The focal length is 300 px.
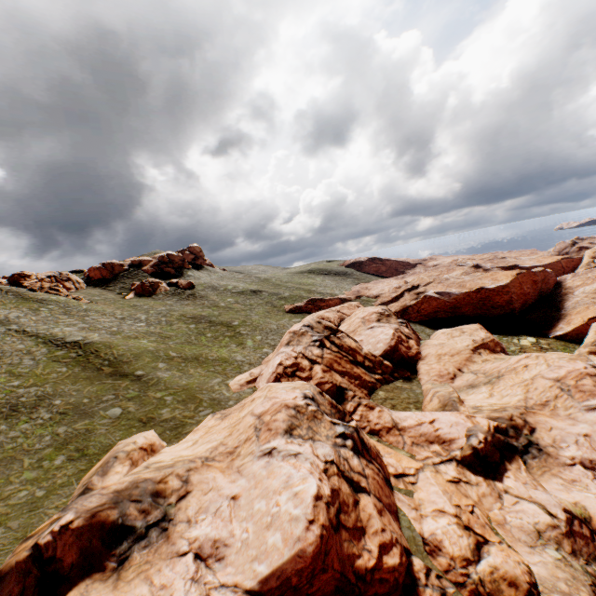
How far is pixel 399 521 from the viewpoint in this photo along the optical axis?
1917cm

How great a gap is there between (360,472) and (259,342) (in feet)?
98.9

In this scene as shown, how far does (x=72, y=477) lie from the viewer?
20594 millimetres

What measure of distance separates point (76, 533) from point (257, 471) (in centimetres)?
895

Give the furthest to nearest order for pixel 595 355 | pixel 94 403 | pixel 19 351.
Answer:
pixel 595 355 → pixel 19 351 → pixel 94 403

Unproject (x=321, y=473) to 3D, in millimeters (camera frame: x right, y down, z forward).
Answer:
(1279, 9453, 16047)

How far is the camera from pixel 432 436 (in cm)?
2564

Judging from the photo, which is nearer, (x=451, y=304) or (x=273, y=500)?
(x=273, y=500)

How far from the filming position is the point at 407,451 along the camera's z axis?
25484 mm

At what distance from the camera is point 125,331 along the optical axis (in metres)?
44.1

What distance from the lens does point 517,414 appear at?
2662 centimetres

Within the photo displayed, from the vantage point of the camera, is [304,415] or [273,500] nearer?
[273,500]

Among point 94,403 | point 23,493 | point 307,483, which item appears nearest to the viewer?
point 307,483

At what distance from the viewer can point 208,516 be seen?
1568cm

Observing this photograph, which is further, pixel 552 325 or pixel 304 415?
pixel 552 325

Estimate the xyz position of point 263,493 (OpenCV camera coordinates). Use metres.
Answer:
(-1.83, 10.21, 15.60)

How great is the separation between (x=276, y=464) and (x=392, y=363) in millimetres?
26659

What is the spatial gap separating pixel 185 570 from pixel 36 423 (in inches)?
791

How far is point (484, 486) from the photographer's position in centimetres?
2164

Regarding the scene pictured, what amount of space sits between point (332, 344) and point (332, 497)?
21122mm

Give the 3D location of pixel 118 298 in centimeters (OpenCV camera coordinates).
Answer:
(-3606, 9, 5994)

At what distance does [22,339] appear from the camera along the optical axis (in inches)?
1404

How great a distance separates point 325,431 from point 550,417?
2139 cm
